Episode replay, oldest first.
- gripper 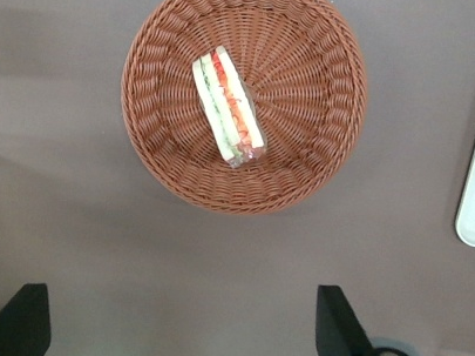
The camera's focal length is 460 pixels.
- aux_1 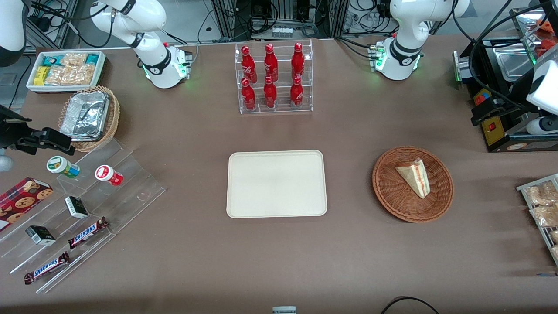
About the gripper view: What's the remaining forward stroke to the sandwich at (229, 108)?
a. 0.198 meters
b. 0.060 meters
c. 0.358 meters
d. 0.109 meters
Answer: c. 0.358 meters
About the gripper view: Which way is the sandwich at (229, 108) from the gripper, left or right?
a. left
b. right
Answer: b. right
